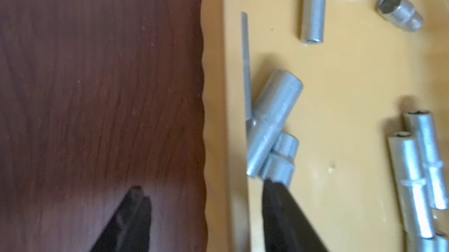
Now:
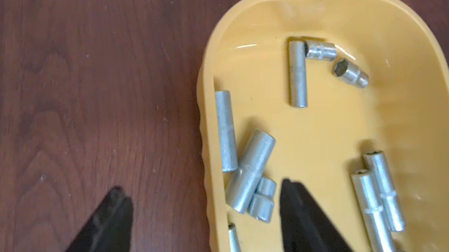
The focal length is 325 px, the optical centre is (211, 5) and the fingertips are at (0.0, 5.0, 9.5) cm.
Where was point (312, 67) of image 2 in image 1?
out of view
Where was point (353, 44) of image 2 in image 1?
out of view
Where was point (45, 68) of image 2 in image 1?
out of view
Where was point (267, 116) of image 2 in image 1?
[288, 55]
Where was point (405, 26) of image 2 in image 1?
out of view
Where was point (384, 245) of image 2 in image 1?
[422, 225]
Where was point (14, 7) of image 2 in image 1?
out of view
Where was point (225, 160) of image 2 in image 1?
[242, 102]
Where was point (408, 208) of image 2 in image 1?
out of view
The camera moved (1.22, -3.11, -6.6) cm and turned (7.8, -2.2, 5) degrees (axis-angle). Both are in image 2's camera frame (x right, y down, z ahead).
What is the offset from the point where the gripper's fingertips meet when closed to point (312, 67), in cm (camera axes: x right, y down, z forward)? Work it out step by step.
Match in image 1: out of view, so can't triangulate
Estimated depth ≈ 25.4 cm
Right of the camera ≈ 7.9 cm
Down from the camera ≈ 4.6 cm
From the fingertips = (right, down, depth) - fingertips = (7.9, 4.6, 25.4) - (0.0, 5.0, 9.5) = (7.9, -0.4, 15.9) cm
If I closed now, would that point be between the fingertips? no
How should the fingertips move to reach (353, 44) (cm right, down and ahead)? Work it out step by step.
Match in image 1: out of view, so can't triangulate
Estimated depth ≈ 26.2 cm
Right of the camera ≈ 11.4 cm
Down from the camera ≈ 3.0 cm
From the fingertips = (right, down, depth) - fingertips = (11.4, 3.0, 26.2) - (0.0, 5.0, 9.5) = (11.4, -2.0, 16.7) cm
If I closed now, would that point be between the fingertips? no
